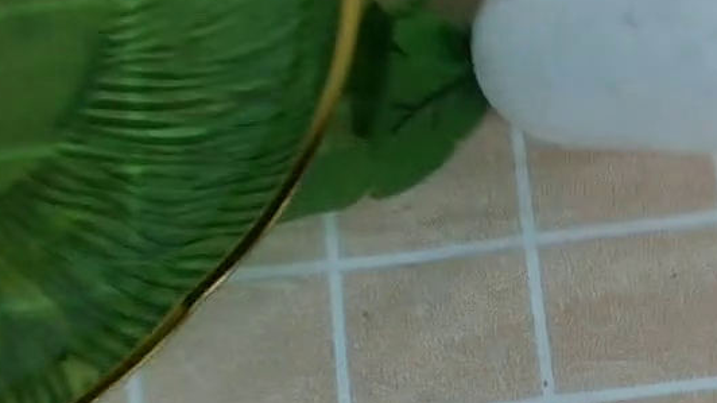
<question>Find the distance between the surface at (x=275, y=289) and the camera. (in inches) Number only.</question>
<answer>12.6</answer>
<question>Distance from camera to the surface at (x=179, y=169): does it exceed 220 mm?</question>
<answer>Yes.</answer>
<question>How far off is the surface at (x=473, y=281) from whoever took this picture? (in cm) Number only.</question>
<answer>31.3</answer>
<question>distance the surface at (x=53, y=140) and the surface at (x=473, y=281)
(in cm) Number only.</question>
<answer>12.1</answer>
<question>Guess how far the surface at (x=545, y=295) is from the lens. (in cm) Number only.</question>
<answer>30.8</answer>
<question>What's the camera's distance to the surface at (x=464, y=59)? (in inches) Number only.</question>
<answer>13.0</answer>
